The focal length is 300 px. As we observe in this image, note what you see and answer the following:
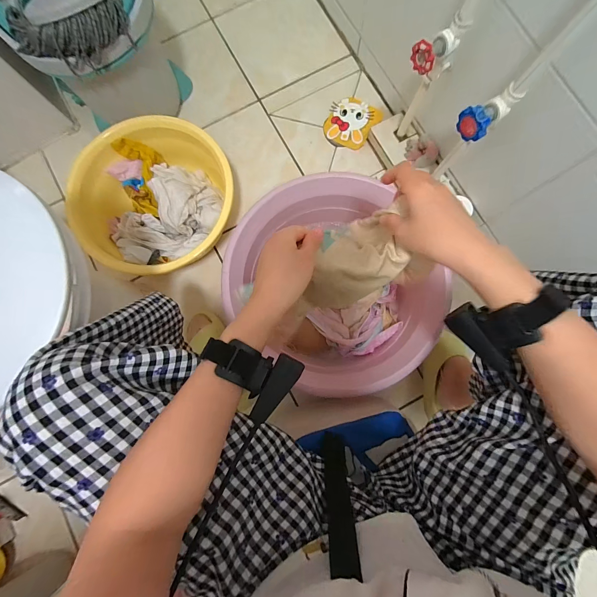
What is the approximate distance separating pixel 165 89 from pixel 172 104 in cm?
3.8

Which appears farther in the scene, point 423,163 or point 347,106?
point 347,106

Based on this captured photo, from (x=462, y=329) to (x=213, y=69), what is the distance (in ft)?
3.325

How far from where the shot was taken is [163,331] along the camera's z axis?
1.593 feet

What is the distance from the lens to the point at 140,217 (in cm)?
66.7

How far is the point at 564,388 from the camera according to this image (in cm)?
23.5

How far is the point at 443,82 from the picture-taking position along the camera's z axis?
2.079 ft

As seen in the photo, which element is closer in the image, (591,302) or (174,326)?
(591,302)

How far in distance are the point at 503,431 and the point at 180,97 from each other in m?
1.023

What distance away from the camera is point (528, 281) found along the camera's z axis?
0.248m

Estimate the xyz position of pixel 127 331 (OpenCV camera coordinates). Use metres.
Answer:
(-0.234, 0.046, 0.404)

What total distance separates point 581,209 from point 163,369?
2.315 feet

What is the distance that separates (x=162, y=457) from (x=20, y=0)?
0.836m

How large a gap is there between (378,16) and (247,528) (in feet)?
3.380

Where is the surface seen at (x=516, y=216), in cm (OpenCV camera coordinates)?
(47.8, -17.9, 64.8)

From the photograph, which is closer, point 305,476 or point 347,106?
point 305,476

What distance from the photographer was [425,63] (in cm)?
50.7

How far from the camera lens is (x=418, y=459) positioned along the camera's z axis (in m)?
0.383

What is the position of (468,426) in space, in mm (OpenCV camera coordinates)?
(211, 160, 369)

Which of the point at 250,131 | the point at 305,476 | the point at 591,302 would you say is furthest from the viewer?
the point at 250,131

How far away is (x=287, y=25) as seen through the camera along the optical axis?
35.54 inches

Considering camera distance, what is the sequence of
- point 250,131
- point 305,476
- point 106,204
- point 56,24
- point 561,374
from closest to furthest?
1. point 561,374
2. point 305,476
3. point 56,24
4. point 106,204
5. point 250,131

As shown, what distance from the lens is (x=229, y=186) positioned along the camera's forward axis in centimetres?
66.6
